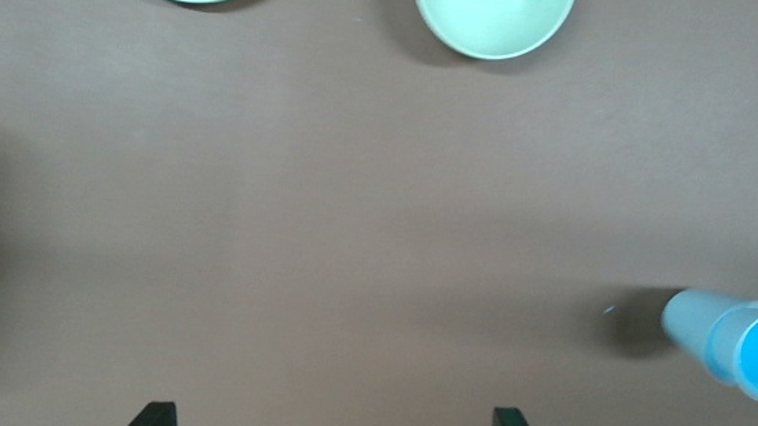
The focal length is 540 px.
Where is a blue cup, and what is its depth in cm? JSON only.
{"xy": [747, 344], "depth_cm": 48.1}
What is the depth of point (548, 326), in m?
0.550
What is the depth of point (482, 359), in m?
0.554
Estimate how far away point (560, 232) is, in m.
0.533
